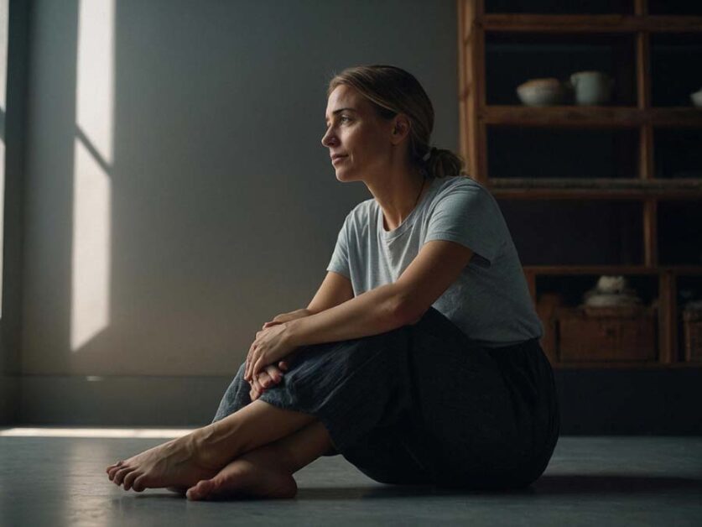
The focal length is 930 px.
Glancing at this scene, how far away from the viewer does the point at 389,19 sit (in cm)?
429

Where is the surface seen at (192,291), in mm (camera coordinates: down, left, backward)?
(127, 719, -4195)

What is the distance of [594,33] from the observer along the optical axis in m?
3.92

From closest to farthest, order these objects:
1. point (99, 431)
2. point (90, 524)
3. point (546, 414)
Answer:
point (90, 524) < point (546, 414) < point (99, 431)

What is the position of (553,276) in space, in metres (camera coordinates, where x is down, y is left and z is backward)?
(0.05, -0.85, -3.89)

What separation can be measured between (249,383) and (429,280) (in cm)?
40

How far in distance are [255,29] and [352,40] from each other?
17.9 inches

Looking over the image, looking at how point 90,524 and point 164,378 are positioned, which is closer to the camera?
point 90,524

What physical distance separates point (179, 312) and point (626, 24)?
7.52ft

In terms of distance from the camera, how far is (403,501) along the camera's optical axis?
5.62 feet

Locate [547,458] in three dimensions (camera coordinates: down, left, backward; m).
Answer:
(0.40, -0.40, -1.88)

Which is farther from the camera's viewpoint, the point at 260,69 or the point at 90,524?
the point at 260,69

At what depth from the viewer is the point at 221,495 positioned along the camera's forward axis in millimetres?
1659

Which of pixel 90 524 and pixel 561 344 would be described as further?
pixel 561 344

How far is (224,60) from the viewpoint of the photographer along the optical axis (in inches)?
168

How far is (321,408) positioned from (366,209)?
0.60 meters

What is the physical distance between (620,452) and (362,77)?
5.13ft

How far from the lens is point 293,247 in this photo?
4.21 m

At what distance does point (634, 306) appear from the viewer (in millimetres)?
3695

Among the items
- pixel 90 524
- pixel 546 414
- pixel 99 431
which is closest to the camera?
pixel 90 524

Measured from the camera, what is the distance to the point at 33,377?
414 centimetres

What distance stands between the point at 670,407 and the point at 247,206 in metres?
2.01

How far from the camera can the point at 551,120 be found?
149 inches
